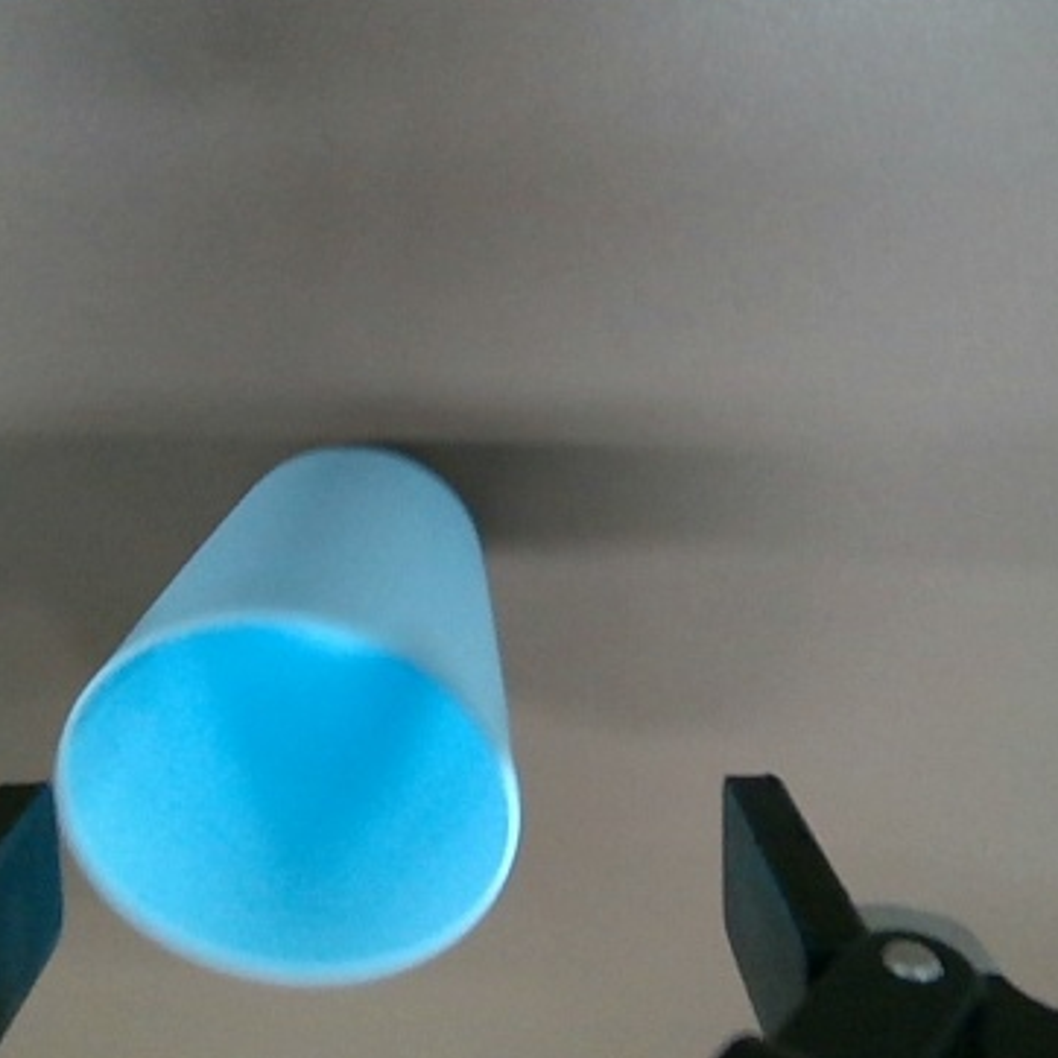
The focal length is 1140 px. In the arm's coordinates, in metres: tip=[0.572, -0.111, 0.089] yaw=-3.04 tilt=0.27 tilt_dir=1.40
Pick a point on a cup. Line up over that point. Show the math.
Cup: at (349, 585)
Going straight down, the gripper lands at: (437, 553)
Gap right in the image ≈ -0.010 m
Gap up in the image ≈ 0.016 m (as if seen from straight overhead; perspective puts the point's pixel below the landing spot)
Image right, in the arm's axes = (cos(yaw), sin(yaw)) = (cos(-3.04), sin(-3.04)) = (-0.995, -0.101)
Image up, in the arm's axes = (-sin(yaw), cos(yaw)) = (0.101, -0.995)
Move = gap right · image right + gap up · image up = -0.010 · (-0.995, -0.101) + 0.016 · (0.101, -0.995) = (0.012, -0.015) m
Target = tip + move = (0.572, -0.111) + (0.012, -0.015) = (0.584, -0.126) m
Distance to move = √(0.012² + (-0.015)²) = 0.019 m
Lined up to begin with (within 0.02 m)? 0.019 < 0.02, so yes
